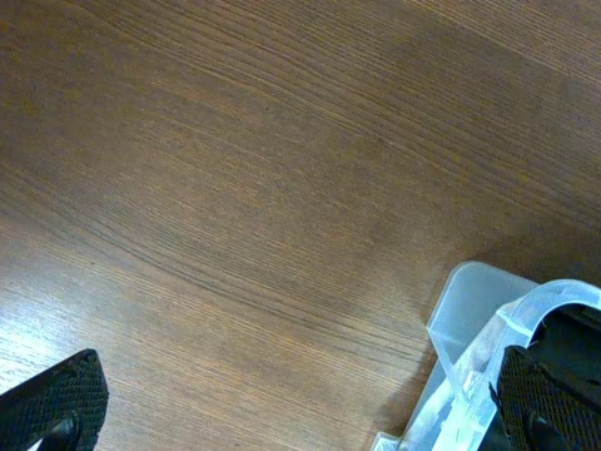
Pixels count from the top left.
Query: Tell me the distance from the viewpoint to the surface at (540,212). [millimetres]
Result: 323 millimetres
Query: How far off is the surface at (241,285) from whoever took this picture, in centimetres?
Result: 33.6 centimetres
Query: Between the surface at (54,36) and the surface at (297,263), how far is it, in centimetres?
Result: 25.6 centimetres
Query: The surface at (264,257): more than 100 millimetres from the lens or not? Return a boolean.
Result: true
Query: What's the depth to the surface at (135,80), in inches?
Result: 12.3 inches
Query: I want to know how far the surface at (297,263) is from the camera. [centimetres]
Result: 33.3 centimetres
